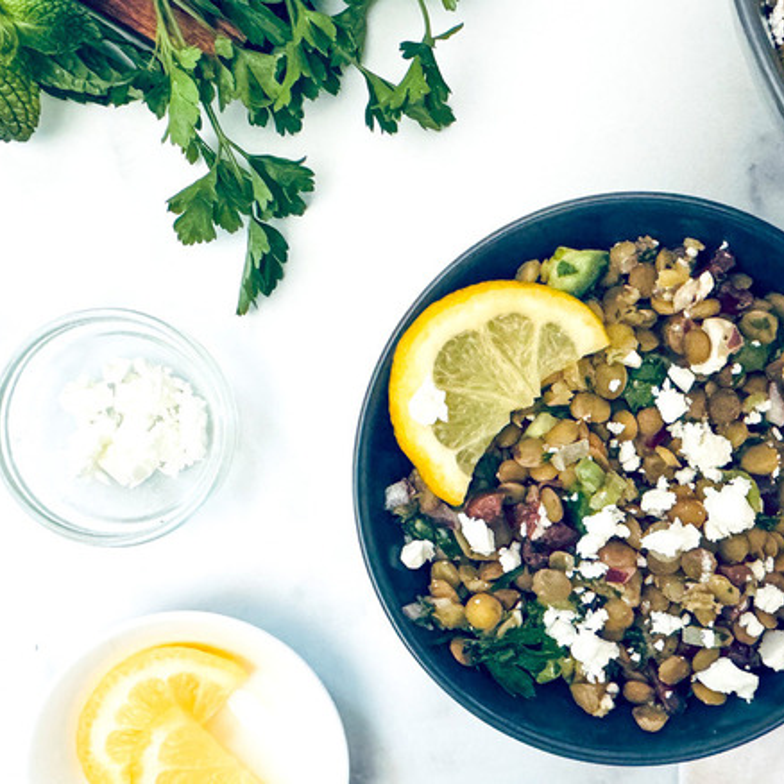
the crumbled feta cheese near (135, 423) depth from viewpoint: 488 mm
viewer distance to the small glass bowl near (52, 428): 505 mm
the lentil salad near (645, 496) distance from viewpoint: 430 mm
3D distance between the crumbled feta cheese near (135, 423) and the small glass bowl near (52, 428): 36 mm
